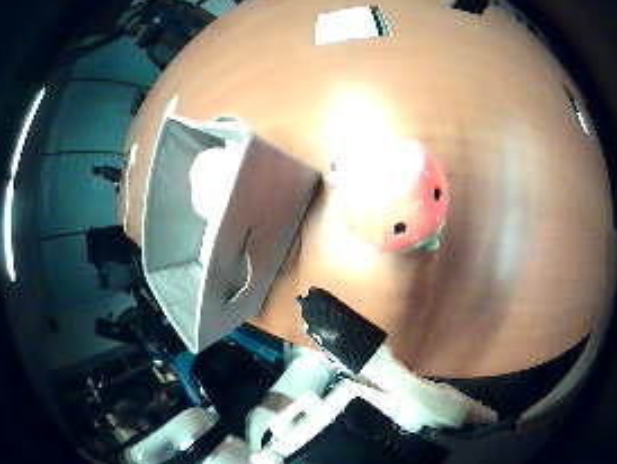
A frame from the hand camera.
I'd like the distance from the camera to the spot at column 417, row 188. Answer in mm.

120

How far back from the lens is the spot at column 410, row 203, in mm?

125

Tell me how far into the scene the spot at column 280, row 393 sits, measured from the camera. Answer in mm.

227

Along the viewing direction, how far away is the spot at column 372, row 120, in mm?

214

